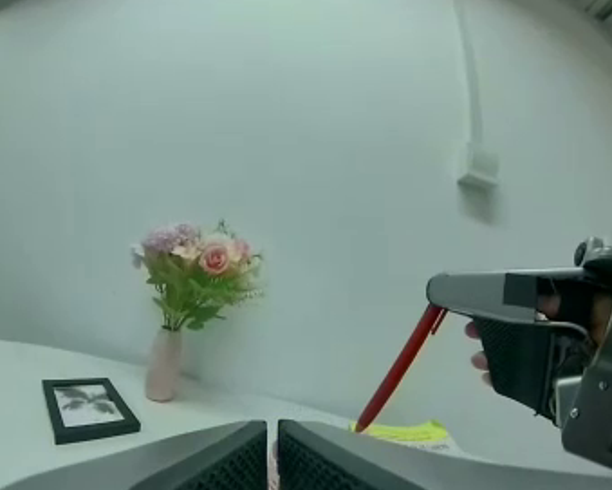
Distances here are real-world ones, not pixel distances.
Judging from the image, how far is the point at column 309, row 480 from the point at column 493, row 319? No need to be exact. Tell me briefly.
About 145 mm, straight-line.

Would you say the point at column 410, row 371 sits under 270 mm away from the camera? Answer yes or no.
No

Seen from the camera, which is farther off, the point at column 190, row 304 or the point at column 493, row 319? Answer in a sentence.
The point at column 190, row 304 sits farther back.

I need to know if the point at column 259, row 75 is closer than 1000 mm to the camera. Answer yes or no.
Yes

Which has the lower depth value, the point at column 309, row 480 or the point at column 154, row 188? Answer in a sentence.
I'd say the point at column 309, row 480.

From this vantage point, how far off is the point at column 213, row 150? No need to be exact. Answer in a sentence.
The camera is 597 mm from the point at column 213, row 150.

